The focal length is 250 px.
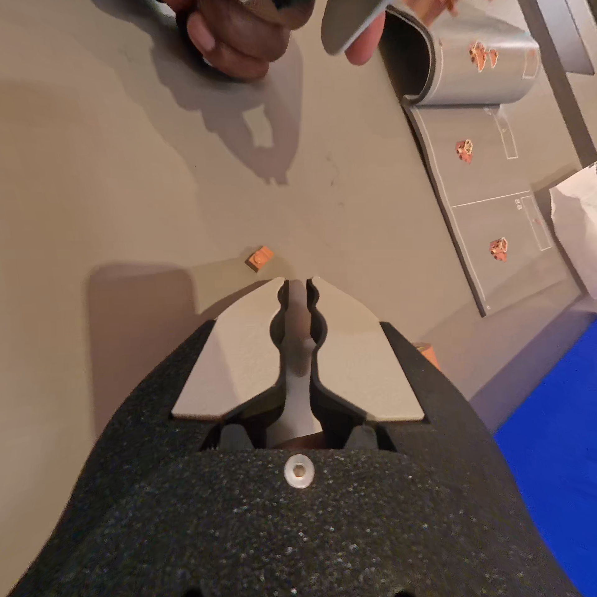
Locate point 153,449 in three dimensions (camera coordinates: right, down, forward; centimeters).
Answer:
(-3.2, 3.4, 5.6)

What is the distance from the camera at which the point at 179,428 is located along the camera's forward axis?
6.0cm

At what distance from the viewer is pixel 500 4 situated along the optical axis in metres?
0.30

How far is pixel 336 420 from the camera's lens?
7.1 centimetres

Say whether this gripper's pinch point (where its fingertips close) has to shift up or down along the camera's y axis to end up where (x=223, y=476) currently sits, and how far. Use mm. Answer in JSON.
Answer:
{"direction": "down", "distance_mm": 44}

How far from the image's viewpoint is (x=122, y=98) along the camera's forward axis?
143 millimetres

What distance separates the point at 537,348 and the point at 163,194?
314mm

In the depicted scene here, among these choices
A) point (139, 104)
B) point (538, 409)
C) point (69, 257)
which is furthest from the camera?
point (538, 409)

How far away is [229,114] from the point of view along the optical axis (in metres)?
0.16

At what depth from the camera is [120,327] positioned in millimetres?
125

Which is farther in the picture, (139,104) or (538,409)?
(538,409)

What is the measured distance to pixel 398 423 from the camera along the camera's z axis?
63mm

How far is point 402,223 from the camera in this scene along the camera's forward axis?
195mm

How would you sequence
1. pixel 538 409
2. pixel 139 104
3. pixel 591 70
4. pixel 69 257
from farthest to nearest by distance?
pixel 591 70 > pixel 538 409 > pixel 139 104 > pixel 69 257

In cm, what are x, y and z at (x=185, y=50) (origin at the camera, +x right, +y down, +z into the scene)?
(-7.2, -15.9, 16.0)

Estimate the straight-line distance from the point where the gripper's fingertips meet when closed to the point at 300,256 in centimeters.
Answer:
2.6

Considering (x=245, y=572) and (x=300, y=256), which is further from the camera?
(x=300, y=256)

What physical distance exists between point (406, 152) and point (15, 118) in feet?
0.81

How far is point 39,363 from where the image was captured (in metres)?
0.11

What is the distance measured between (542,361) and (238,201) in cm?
28.4

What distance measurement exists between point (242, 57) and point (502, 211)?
245 millimetres

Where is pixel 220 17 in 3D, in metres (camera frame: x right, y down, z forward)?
(-0.038, -0.135, 0.120)

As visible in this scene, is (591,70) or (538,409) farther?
(591,70)

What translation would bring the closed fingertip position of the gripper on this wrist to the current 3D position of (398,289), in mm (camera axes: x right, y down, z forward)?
(73, 3, 39)

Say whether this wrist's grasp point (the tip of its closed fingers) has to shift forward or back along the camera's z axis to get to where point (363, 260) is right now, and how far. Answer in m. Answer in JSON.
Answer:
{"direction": "forward", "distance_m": 0.034}

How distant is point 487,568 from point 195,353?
0.259 feet

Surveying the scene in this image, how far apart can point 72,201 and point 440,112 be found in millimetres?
282
